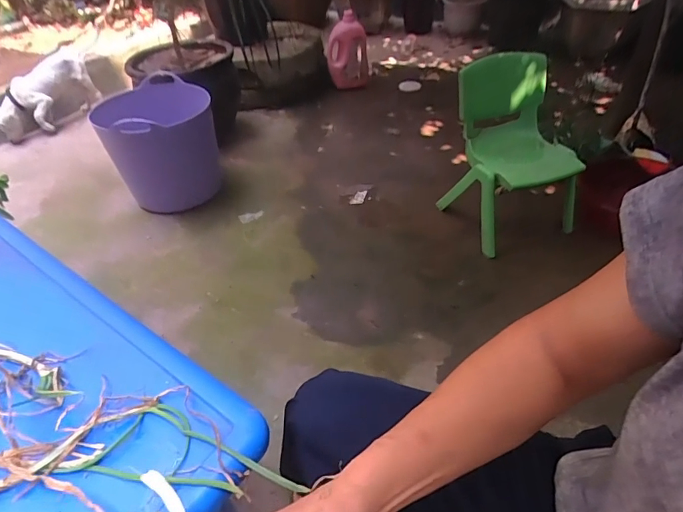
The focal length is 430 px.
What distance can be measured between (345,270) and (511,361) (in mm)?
979

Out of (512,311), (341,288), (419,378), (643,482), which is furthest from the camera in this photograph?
(341,288)

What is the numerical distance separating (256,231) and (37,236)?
69.0cm

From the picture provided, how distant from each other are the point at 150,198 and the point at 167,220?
0.301 feet

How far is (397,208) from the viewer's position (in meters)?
1.545

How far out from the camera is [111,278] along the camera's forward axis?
4.247ft

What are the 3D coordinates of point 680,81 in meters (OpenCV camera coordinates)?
(1.170, -0.603, 1.467)

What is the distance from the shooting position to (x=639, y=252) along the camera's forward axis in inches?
11.30

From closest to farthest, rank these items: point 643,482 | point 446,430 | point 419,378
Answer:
point 643,482, point 446,430, point 419,378

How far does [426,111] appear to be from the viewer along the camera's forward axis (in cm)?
202.4

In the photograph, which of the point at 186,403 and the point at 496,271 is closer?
the point at 186,403

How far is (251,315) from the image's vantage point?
1227 millimetres

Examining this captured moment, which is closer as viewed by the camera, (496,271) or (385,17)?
(496,271)

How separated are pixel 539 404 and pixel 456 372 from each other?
72 millimetres

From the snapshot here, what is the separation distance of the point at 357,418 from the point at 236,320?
78.0 centimetres

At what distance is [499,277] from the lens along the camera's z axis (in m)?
1.272

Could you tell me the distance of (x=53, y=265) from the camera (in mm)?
684

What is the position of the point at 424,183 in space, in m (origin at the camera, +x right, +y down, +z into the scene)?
(0.316, -0.276, 1.618)

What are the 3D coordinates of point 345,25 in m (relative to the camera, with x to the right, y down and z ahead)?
(0.020, -1.066, 1.969)

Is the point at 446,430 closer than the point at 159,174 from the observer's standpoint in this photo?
Yes

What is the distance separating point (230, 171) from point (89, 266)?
1.883 ft

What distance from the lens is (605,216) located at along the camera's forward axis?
128.7 cm

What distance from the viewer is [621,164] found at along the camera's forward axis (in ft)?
4.592
